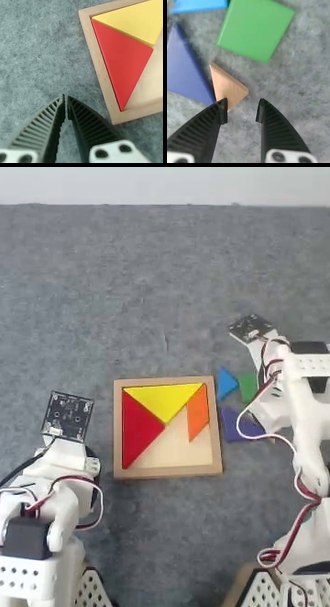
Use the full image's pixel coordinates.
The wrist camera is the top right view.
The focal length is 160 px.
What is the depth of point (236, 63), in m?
0.112
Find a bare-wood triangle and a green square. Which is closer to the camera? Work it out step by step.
Bare-wood triangle: pixel (229, 89), depth ~ 11.3 cm
Green square: pixel (255, 25), depth ~ 9.1 cm
Compare the depths: 9.1 < 11.3
Closer to the camera: green square
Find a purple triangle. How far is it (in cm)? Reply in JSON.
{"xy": [181, 73], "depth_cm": 10.9}
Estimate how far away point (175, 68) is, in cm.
10.8
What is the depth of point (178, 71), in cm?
10.9
